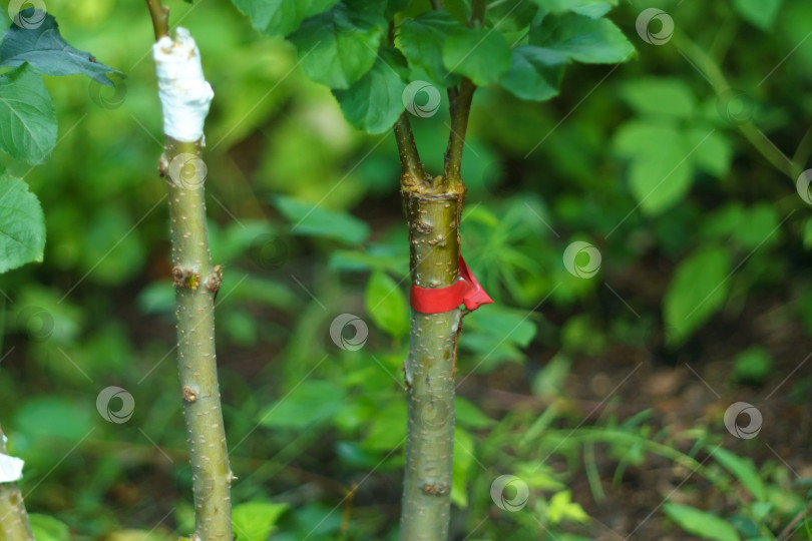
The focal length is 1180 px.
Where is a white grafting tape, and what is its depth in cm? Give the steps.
Pixel: (181, 86)
Opposite edges: (175, 30), (188, 141)
Size in pixels = √((188 − 175)² + (141 − 30)²) = 112 px
Actual size ≈ 6.0 cm
Depth = focal length × actual size ÷ size in pixels = 1180 × 6.0 ÷ 112 = 63.2 cm
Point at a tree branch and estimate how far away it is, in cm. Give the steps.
Pixel: (458, 129)
Opposite edges: (450, 180), (466, 77)
Size in pixels = √((466 − 450)² + (180 − 77)²) = 104 px
Actual size ≈ 5.9 cm
Depth = focal length × actual size ÷ size in pixels = 1180 × 5.9 ÷ 104 = 66.9 cm
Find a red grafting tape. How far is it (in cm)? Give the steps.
Pixel: (450, 295)
Opposite edges: (410, 303), (481, 288)
Size in pixels = √((481 − 410)² + (303 − 288)²) = 73 px
Actual size ≈ 4.3 cm
Depth = focal length × actual size ÷ size in pixels = 1180 × 4.3 ÷ 73 = 69.5 cm
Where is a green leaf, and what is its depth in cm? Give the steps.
Pixel: (582, 38)
Opposite edges: (530, 27), (634, 49)
Size in pixels = √((634 − 530)² + (49 − 27)²) = 106 px
Actual size ≈ 5.8 cm
Depth = focal length × actual size ÷ size in pixels = 1180 × 5.8 ÷ 106 = 64.6 cm
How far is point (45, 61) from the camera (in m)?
0.649
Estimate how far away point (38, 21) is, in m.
0.662
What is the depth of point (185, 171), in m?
0.640
